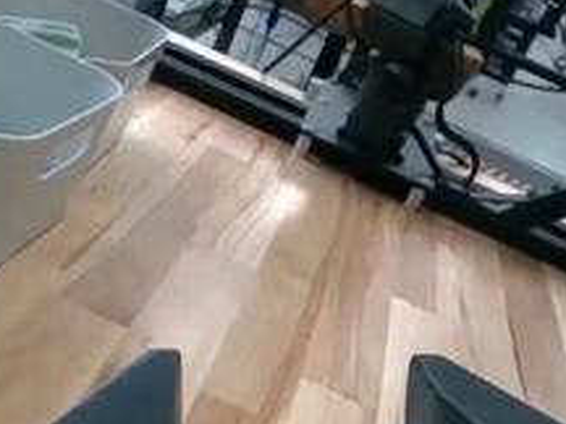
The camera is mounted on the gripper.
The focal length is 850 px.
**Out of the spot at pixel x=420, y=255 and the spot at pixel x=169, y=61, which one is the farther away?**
Seen from the camera, of the spot at pixel x=420, y=255 and the spot at pixel x=169, y=61 the further one is the spot at pixel x=169, y=61.

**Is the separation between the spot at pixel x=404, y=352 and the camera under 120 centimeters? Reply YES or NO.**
YES

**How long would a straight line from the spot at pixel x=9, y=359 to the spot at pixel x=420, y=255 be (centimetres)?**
Going straight from the spot at pixel x=9, y=359 to the spot at pixel x=420, y=255 covers 38.5 centimeters.

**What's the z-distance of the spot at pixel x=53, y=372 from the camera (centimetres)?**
Measured from the camera, the spot at pixel x=53, y=372 is 35.7 centimeters away.

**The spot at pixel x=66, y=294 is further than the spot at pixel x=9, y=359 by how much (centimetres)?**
The difference in camera distance, the spot at pixel x=66, y=294 minus the spot at pixel x=9, y=359, is 6.4 centimeters.

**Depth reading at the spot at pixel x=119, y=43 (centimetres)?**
The photo places the spot at pixel x=119, y=43 at a depth of 61.5 centimeters.

